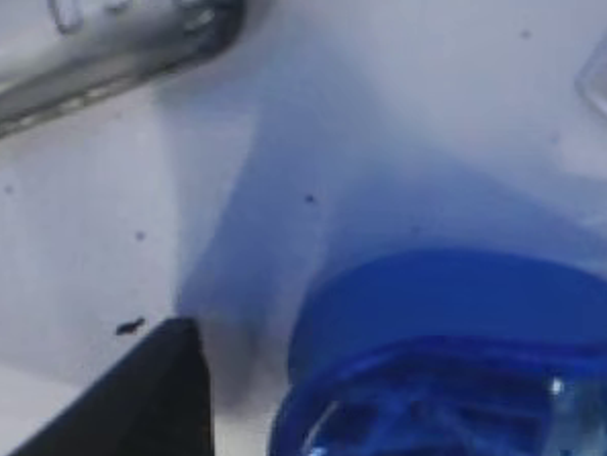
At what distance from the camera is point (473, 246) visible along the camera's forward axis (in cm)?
11.5

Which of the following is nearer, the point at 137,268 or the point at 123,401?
the point at 123,401

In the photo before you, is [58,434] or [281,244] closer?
[58,434]

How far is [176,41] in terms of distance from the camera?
0.321ft

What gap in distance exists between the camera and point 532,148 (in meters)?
0.11

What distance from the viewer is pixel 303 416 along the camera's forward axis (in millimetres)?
111

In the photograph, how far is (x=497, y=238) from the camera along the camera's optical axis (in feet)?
0.37

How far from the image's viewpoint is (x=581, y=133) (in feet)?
0.34

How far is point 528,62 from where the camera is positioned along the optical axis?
0.332ft

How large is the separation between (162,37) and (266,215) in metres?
0.03

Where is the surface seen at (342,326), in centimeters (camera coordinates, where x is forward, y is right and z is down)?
(11.2, 0.4, 1.1)

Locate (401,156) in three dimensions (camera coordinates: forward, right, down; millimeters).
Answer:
(110, 11, -8)

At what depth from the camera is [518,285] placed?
111 millimetres

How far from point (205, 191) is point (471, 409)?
0.124 ft

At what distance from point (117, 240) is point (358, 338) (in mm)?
31

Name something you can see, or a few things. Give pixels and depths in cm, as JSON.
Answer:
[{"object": "pen", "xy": [78, 39], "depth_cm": 9.6}, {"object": "blue pencil sharpener", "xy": [454, 440], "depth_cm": 10.7}]
